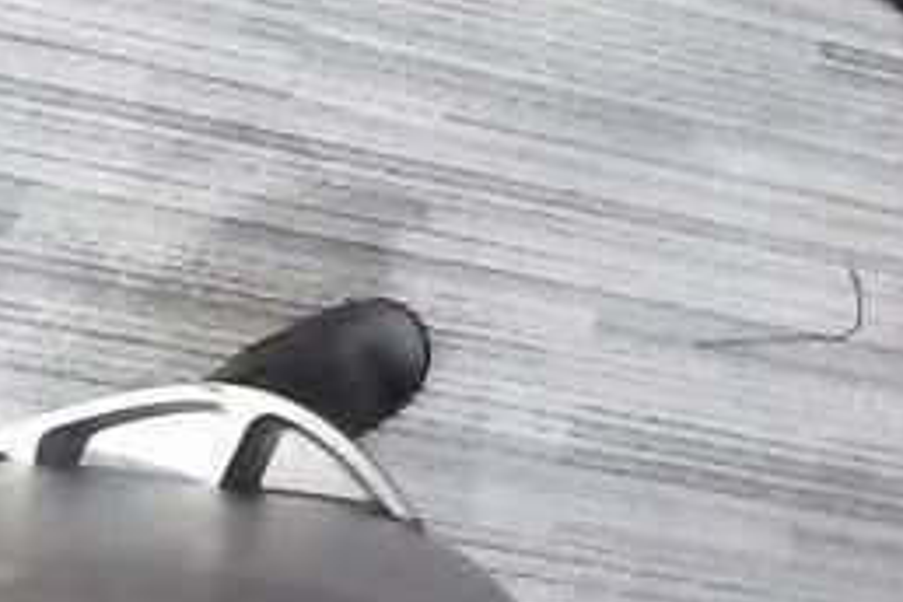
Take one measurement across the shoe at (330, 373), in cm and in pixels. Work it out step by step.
Real span ≈ 6.5 cm
Opposite edges: (305, 323), (359, 432)
Span in the image = sqrt((359 - 305)^2 + (432 - 323)^2) = 122 px
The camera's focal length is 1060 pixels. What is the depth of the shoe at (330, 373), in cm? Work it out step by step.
Distance from the camera = focal length * real span / span in the image = 1060 * 6.5 / 122 = 56.5 cm
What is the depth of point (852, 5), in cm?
68.5
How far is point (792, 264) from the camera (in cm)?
63.7
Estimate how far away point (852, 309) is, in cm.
63.5
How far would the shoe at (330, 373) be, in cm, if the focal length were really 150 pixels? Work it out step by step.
Distance from the camera = focal length * real span / span in the image = 150 * 6.5 / 122 = 8.0 cm
